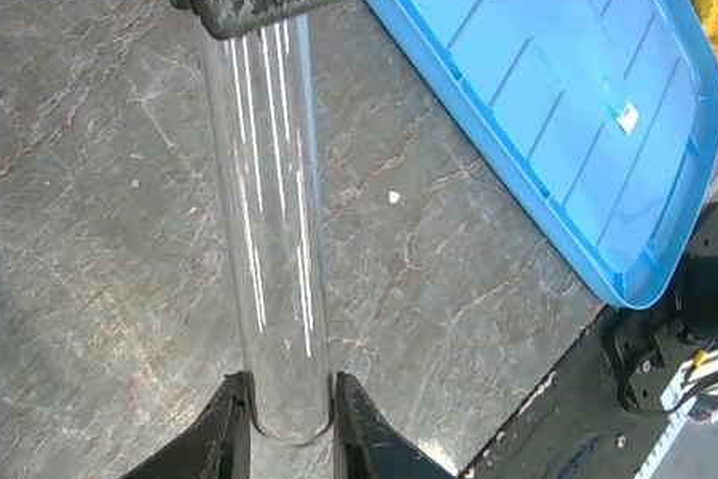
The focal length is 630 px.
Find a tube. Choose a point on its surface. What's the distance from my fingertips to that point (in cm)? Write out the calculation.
Where the fingertips would meet: at (292, 394), depth ≈ 14.9 cm
Tube: at (257, 71), depth ≈ 10.5 cm
Forward = object depth − fingertip depth = 10.5 − 14.9 = -4.4 cm
Right of the fingertips ≈ -0.5 cm
Down from the fingertips ≈ -6.0 cm
Distance = √(forward² + right² + down²) = √((-4.4)² + (-0.5)² + (-6.0)²) = 7.5 cm
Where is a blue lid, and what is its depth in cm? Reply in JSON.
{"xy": [564, 47], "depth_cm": 39.3}
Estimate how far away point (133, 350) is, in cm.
24.8
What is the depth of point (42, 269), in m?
0.230
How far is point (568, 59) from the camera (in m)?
0.395
